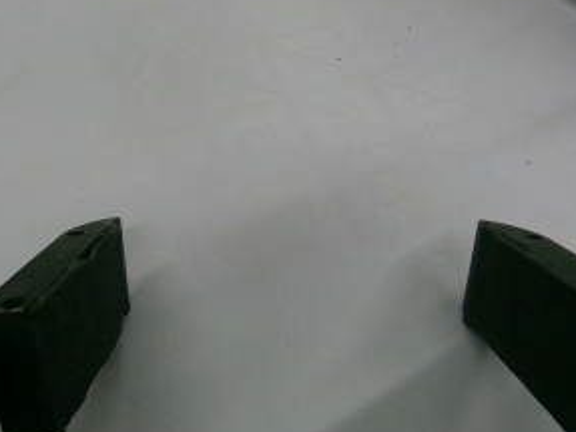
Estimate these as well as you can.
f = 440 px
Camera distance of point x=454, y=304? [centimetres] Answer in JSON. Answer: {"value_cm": 15.5}
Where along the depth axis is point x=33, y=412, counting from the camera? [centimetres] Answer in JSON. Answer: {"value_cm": 6.6}
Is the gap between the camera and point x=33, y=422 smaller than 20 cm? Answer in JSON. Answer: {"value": true}
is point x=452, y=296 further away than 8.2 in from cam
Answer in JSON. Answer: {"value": false}
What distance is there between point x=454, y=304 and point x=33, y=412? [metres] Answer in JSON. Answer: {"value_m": 0.133}
